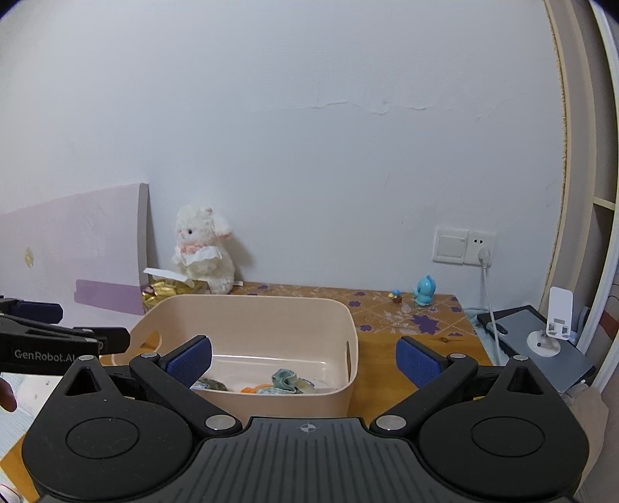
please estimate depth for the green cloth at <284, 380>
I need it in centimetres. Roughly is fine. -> 36 centimetres
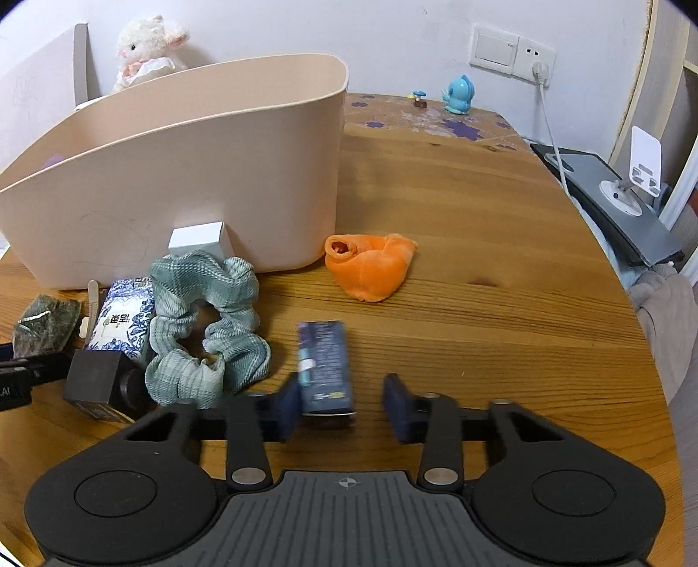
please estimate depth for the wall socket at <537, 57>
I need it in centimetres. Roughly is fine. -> 40 centimetres
